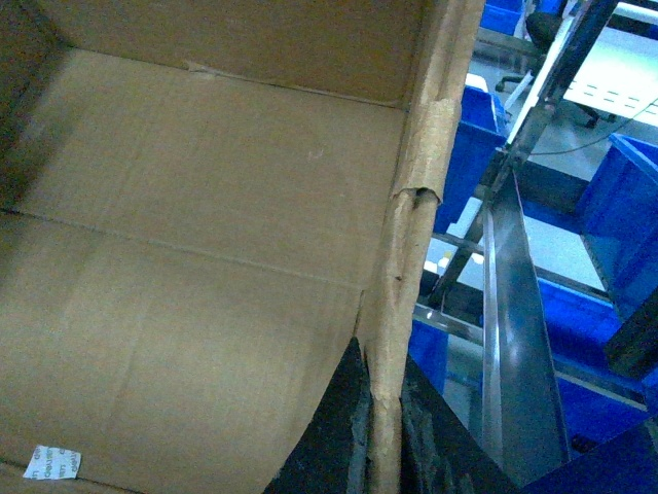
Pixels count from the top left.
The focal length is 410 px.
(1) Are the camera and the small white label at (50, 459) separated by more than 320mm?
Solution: no
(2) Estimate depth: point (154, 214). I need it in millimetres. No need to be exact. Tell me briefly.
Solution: Approximately 287mm.
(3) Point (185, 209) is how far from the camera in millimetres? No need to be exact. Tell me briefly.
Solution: 289mm from the camera.
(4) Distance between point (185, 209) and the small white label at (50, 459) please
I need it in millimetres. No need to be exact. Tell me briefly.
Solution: Somewhere around 168mm.
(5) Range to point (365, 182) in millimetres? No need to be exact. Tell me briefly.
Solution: It's 298mm away.
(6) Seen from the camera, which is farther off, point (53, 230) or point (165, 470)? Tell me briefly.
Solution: The more distant is point (53, 230).
